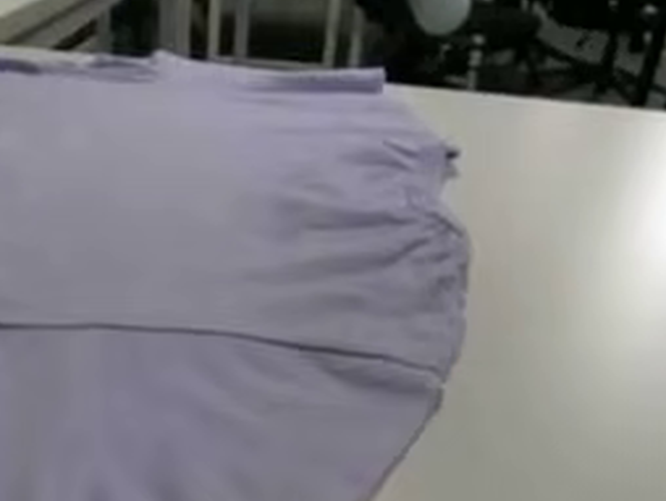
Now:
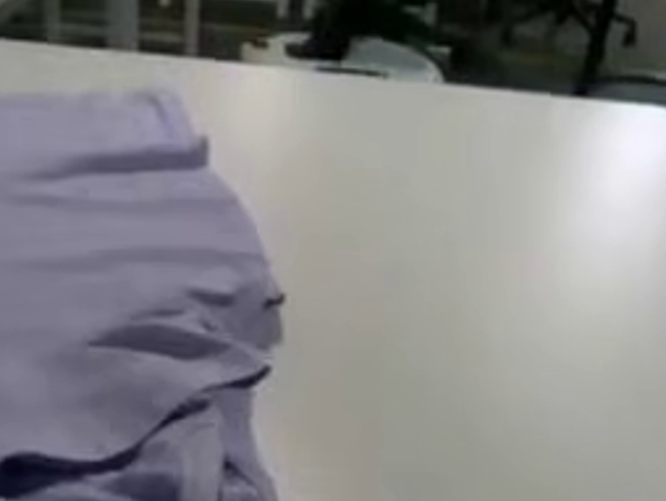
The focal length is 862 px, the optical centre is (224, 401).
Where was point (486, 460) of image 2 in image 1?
[555, 387]
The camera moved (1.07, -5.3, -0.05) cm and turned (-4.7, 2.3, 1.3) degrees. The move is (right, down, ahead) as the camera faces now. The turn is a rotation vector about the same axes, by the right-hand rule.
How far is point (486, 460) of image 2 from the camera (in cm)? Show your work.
Match in image 1: (555, 387)
Lens distortion: small
Corrected for the turn = (555, 387) rotated by (4.7, -2.3, -1.3) degrees = (516, 310)
Disparity in y = 310 - 460 = -150 px
Pixels from centre = 310 - 401 = -91 px
Depth = (focal length * move down - pixels from centre * move ahead) / disparity = (862 * (-5.3) - (-91) * (-0.05)) / (-150) = (-4568.6 - 4.55) / (-150) = -4573.15 / (-150) = 30.5 cm
